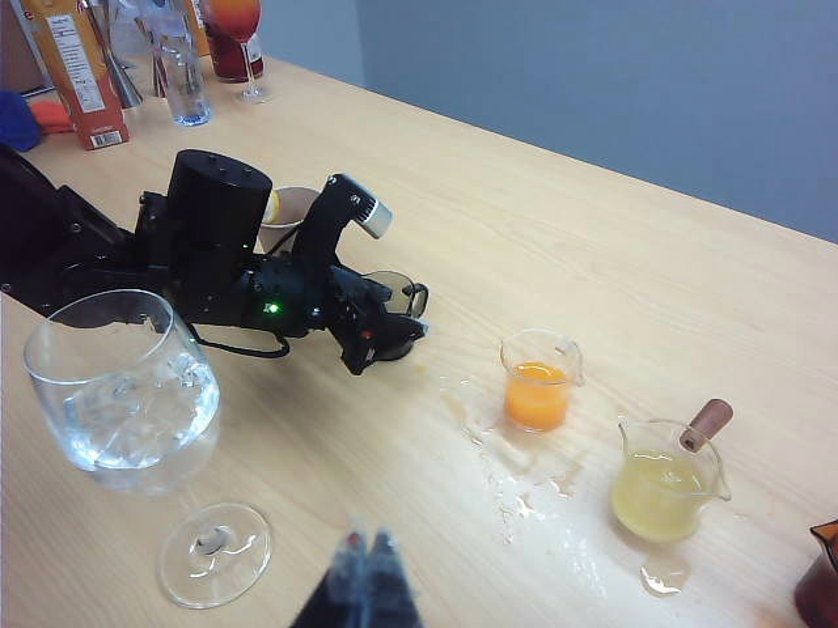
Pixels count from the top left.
Measured at the fingertips, my distance to the measuring cup at (664, 483) is 36.6 cm.
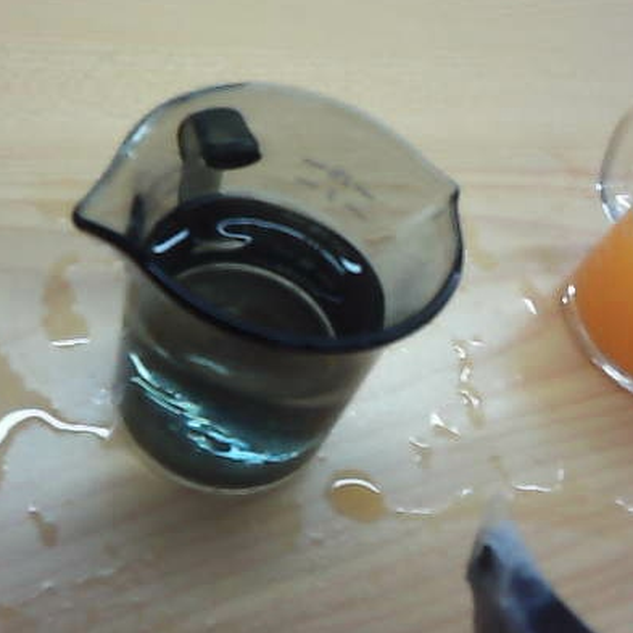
Measured at the fingertips, my distance to the measuring cup at (285, 231) is 7.5 cm.
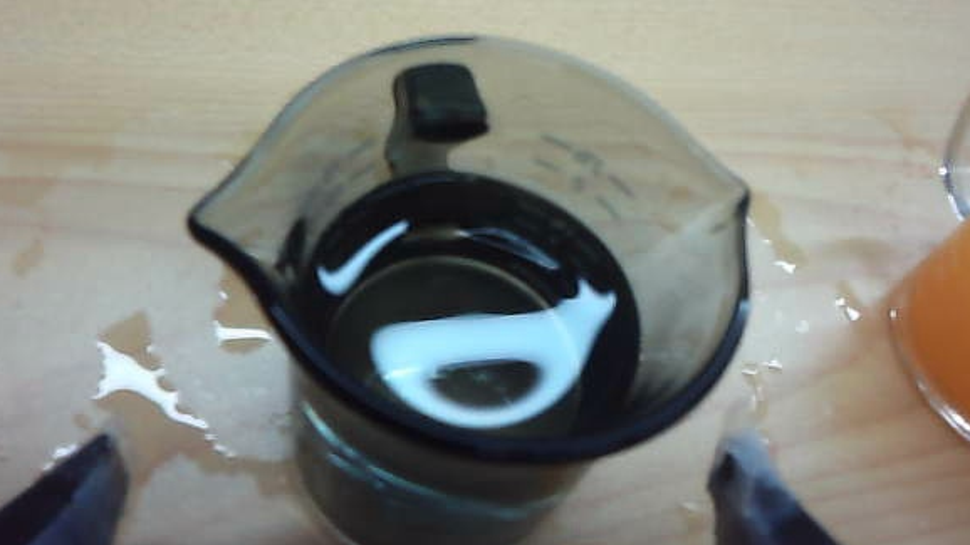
Measured at the fingertips, my distance to the cup at (952, 302) is 11.3 cm.
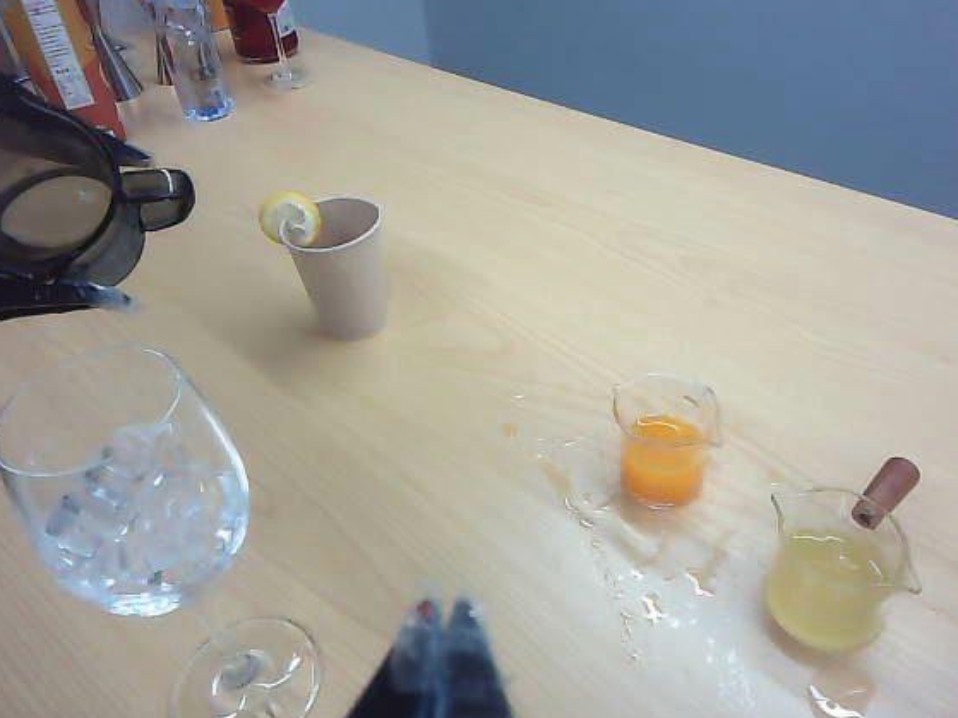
Measured at the fingertips, my distance to the measuring cup at (837, 569) is 37.2 cm.
